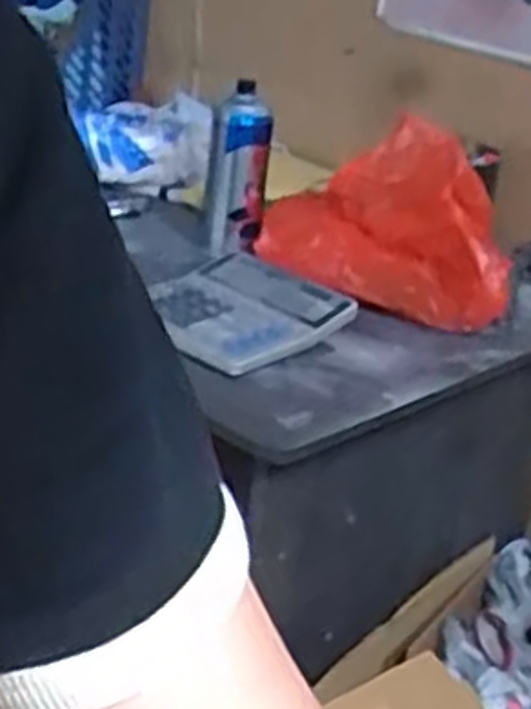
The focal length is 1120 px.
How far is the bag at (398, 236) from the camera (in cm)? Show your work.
Opposite edges: (256, 254), (504, 254)
Real size: about 26.3 cm
Size in the image = 504 - 256 = 248 px
Depth = focal length * real size / size in the image = 1120 * 26.3 / 248 = 118.8 cm
